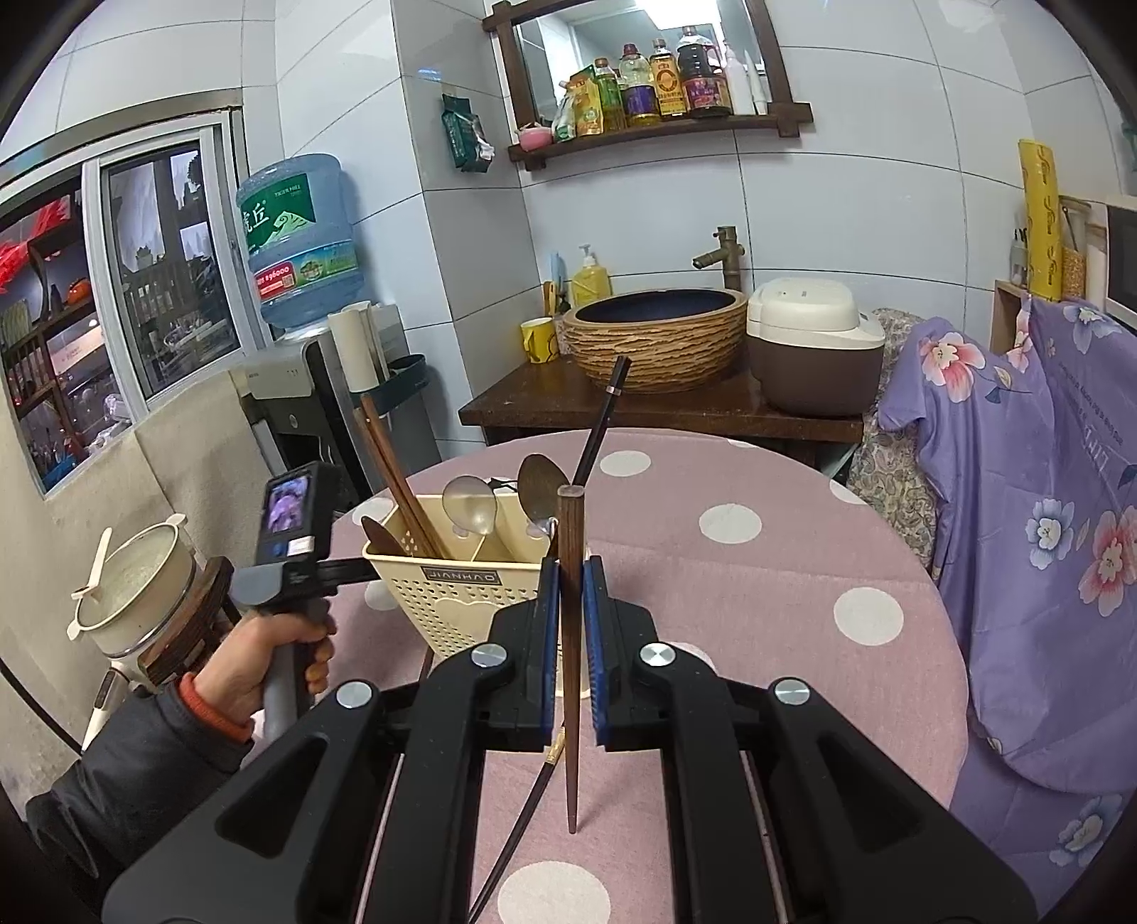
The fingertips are 8.5 in off the tabletop.
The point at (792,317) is 6.5 in above the tabletop.
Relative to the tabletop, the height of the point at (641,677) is 9.3 in.
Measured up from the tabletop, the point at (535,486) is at 6.4 in.
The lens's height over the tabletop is 12.2 in.
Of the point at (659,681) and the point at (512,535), the point at (659,681) is higher.
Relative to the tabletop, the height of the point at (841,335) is 5.7 in.
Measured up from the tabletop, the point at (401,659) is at 0.0 in.
